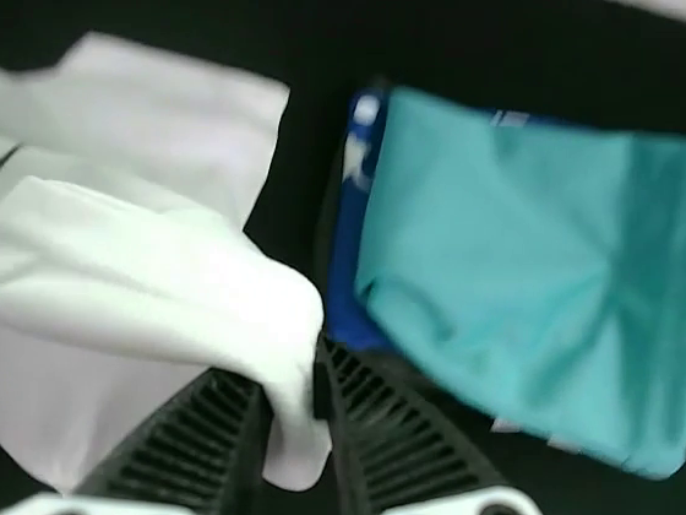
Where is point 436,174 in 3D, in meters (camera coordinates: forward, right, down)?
(0.248, 0.041, -0.037)

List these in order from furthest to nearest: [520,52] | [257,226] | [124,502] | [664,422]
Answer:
1. [520,52]
2. [257,226]
3. [664,422]
4. [124,502]

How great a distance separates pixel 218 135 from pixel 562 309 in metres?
0.19

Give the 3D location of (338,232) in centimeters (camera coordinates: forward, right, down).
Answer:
(26.6, -0.2, -1.2)

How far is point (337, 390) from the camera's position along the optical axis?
11.1cm

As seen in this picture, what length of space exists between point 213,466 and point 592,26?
1.276ft

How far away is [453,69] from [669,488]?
0.26 m

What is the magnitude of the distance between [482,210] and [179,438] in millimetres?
184

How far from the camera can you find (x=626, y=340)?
0.24 m

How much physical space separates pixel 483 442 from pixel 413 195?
0.13 meters

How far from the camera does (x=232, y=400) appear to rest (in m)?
0.11

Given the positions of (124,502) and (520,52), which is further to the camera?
(520,52)

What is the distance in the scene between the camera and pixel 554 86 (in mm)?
353

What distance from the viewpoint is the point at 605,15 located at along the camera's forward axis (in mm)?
382

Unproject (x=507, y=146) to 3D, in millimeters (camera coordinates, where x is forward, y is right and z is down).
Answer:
(267, 78, -52)

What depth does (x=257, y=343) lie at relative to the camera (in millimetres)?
125

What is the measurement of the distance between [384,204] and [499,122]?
80mm

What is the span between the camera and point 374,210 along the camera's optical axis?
9.47 inches

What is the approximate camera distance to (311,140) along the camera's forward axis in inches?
12.17

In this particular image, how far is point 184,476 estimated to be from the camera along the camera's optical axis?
87 mm

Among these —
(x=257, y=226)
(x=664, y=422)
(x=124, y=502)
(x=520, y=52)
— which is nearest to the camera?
(x=124, y=502)

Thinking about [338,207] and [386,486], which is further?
[338,207]

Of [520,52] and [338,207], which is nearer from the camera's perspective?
[338,207]
